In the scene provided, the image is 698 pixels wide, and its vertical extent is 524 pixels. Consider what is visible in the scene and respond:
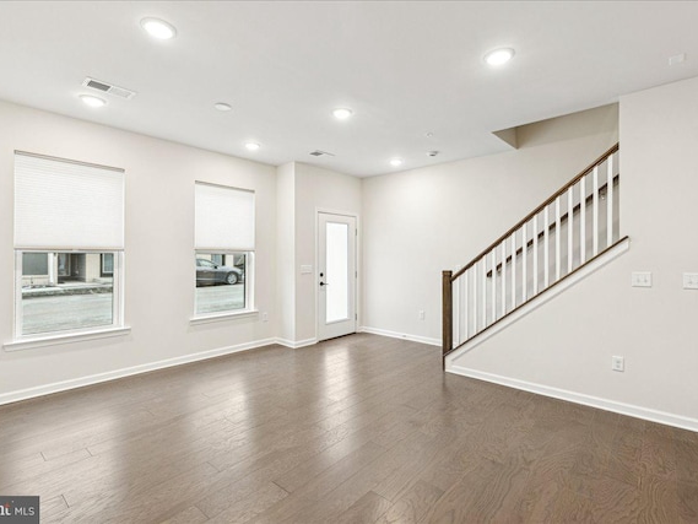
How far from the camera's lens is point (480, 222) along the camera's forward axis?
16.6ft

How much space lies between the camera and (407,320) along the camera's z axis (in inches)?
232

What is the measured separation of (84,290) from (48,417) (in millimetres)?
1358

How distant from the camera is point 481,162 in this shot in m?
5.05

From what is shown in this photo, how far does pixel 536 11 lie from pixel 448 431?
2.90 metres

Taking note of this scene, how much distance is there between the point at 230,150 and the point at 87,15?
267cm

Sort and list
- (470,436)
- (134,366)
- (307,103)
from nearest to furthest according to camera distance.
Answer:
(470,436) → (307,103) → (134,366)

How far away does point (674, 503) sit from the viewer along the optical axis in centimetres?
198

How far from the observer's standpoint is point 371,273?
6.39 meters

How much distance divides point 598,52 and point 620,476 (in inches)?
111

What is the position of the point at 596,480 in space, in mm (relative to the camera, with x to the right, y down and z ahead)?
(1520, 1341, 2179)

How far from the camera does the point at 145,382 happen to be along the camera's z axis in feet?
12.6

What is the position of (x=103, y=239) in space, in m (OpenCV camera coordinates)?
(-2.67, -0.24, 3.84)

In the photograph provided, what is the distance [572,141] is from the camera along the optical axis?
4.29 metres

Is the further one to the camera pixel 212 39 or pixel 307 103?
pixel 307 103

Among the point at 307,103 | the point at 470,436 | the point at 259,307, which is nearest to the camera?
the point at 470,436

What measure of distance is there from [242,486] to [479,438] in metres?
1.72

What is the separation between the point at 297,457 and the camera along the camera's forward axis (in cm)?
242

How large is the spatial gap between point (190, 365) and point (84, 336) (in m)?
1.21

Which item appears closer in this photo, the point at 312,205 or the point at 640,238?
the point at 640,238

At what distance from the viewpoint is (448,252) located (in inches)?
212

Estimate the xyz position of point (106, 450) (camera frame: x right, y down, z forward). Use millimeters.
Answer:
(-1712, 1332, 2485)

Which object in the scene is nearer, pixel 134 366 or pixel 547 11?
pixel 547 11
